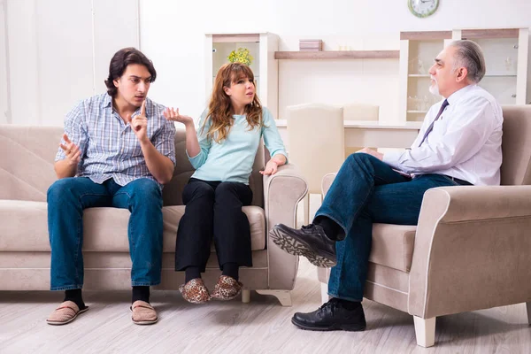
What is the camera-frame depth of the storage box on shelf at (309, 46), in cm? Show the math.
Opposite edges: (299, 45), (323, 45)
Actual size parallel to the image plane ≈ 23.8 cm
Apparent size = 323 − 299 = 24 px
Focal length ≈ 650 px
Distance = focal length × actual size ÷ apparent size = 650 × 23.8 ÷ 24 = 644.6 cm
